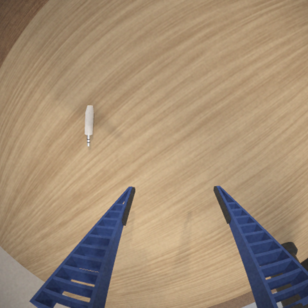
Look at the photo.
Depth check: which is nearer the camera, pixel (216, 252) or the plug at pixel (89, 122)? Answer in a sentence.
Weighing pixel (216, 252) against the plug at pixel (89, 122) for camera distance, the nearer is the plug at pixel (89, 122).
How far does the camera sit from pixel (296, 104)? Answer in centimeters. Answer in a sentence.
Measured from the camera, pixel (296, 104) is 14.7 centimetres away.
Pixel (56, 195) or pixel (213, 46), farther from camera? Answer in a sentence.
In terms of distance to the camera, between pixel (56, 195) and pixel (213, 46) the larger belongs to pixel (56, 195).
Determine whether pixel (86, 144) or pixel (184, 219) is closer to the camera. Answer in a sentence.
Of pixel (86, 144) and pixel (184, 219), the lower depth value goes to pixel (86, 144).
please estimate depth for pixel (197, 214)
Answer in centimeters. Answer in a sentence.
The range from the camera to pixel (197, 214) is 21.1 centimetres.
